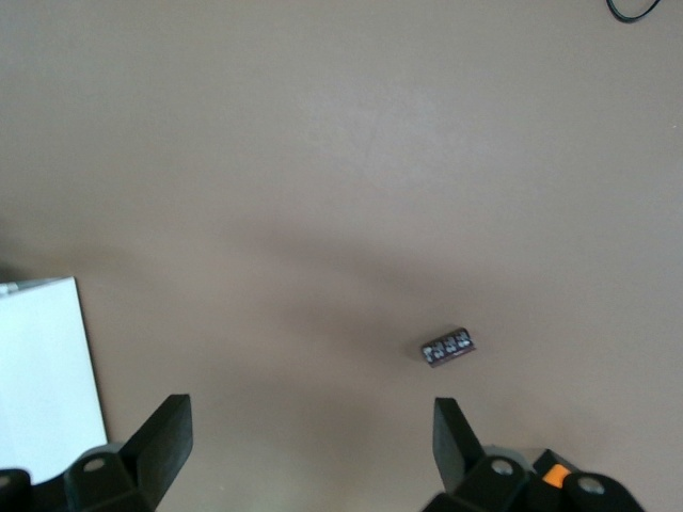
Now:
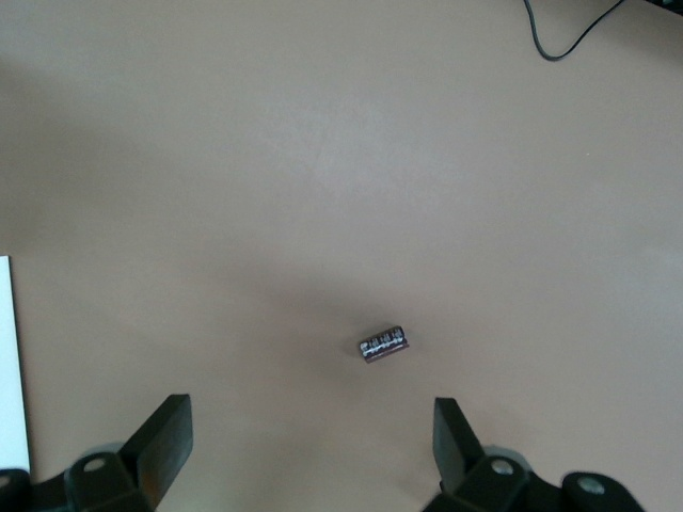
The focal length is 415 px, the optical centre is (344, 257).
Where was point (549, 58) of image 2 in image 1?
[624, 19]
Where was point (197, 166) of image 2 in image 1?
[244, 175]
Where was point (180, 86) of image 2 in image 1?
[222, 94]
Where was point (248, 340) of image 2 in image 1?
[306, 349]
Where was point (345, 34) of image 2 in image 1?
[389, 20]
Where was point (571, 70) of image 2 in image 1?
[653, 31]
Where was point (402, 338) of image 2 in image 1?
[468, 341]
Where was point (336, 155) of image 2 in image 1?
[387, 152]
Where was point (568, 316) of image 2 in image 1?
[653, 310]
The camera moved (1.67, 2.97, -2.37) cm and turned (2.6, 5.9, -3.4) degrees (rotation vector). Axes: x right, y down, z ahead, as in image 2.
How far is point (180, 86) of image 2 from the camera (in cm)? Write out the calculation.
Match in image 1: (222, 94)
Lens distortion: small
Corrected for the turn = (222, 94) rotated by (-2.6, -5.9, 3.4) degrees = (186, 102)
Shift in y = 102 - 86 = 16 px
Pixels from centre = 102 - 257 = -155 px
Depth = (focal length * move down - pixels from centre * move ahead) / shift = (415 * 2.97 - (-155) * (-2.37)) / 16 = (1232.55 - 367.35) / 16 = 865.2 / 16 = 54.1 cm
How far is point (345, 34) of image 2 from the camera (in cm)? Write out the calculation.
Match in image 1: (389, 20)
Lens distortion: small
Corrected for the turn = (389, 20) rotated by (-2.6, -5.9, 3.4) degrees = (359, 48)
Shift in x = 359 - 345 = 14 px
Pixels from centre = 359 - 344 = 15 px
Depth = (focal length * move right - pixels from centre * move ahead) / shift = (415 * 1.67 - 15 * (-2.37)) / 14 = (693.05 - (-35.55)) / 14 = 728.6 / 14 = 52.0 cm
